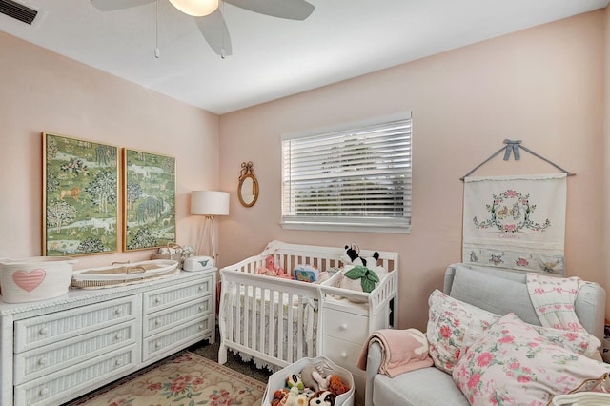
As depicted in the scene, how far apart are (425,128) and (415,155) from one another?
224 millimetres

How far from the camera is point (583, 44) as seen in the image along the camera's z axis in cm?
167

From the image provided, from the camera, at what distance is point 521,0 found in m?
1.57

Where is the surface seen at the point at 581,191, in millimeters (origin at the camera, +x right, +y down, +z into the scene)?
(1676, -72, 1664)

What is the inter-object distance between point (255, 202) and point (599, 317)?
2.74 meters

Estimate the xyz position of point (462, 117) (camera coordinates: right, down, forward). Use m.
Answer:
(1.16, -0.63, 2.02)

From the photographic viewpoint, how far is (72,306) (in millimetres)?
1809

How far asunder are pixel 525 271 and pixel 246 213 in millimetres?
2559

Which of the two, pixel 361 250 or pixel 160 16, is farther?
pixel 361 250

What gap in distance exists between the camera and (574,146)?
1.69 m

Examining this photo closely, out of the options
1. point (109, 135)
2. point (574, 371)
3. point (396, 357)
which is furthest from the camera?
point (109, 135)

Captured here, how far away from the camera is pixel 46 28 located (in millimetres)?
1812

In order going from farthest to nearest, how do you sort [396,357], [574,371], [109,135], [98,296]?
1. [109,135]
2. [98,296]
3. [396,357]
4. [574,371]

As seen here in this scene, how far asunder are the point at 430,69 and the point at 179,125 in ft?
8.24

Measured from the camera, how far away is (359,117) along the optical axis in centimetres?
246

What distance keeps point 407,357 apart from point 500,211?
3.82 ft

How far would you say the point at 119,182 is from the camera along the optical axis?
249 centimetres

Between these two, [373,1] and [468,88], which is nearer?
[373,1]

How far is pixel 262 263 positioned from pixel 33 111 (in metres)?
2.19

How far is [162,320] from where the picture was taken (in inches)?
91.0

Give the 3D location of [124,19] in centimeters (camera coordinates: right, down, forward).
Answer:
(-113, -115, 172)

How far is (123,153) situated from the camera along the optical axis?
251cm

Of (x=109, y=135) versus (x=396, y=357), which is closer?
(x=396, y=357)
